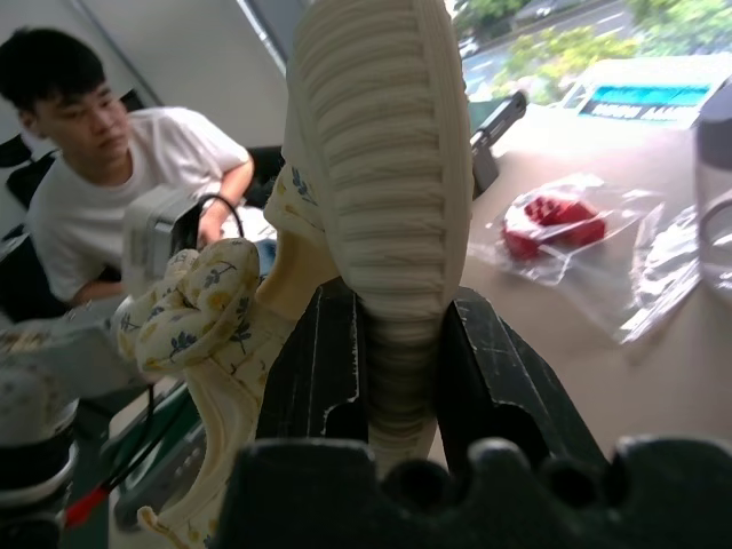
Can you tell if point (199, 287) is closer to the camera than point (101, 390)? Answer: yep
Can you tell me whether point (382, 180) or point (709, 225) is closer to the camera? Answer: Point (382, 180), it seems.
Check if point (445, 24) is closer to camera than point (595, 235). Answer: yep
Find the distance between point (476, 367) and the camera. Answer: Depth: 65 millimeters.
How far apart are point (709, 225) and point (382, 180) in real space, point to point? Answer: About 325 millimeters apart.
